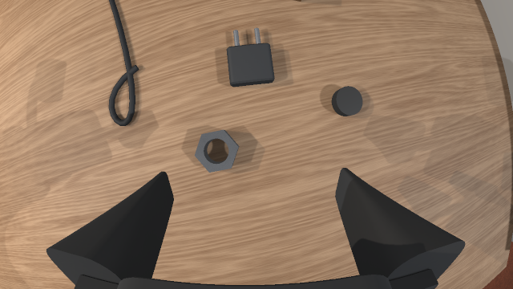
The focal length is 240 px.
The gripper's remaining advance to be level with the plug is 0.133 m.
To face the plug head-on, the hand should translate 0.002 m to the left and 0.019 m up.
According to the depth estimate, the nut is 0.194 m from the camera.
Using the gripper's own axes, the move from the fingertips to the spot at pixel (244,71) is 0.007 m to the left, 0.012 m up and 0.130 m forward.
